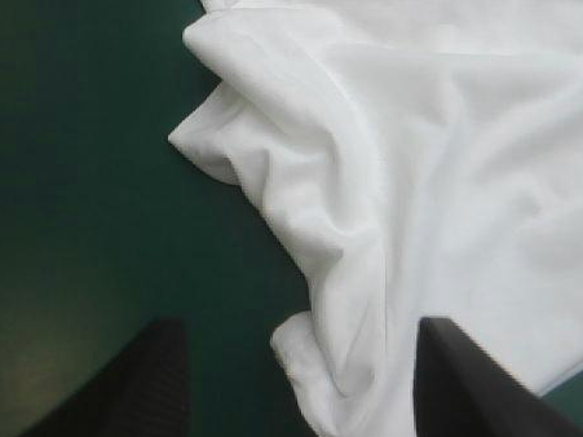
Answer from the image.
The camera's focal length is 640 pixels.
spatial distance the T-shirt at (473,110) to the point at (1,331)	25.6 cm
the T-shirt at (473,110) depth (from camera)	32.2 cm
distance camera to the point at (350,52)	32.4 cm
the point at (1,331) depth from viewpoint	31.4 cm
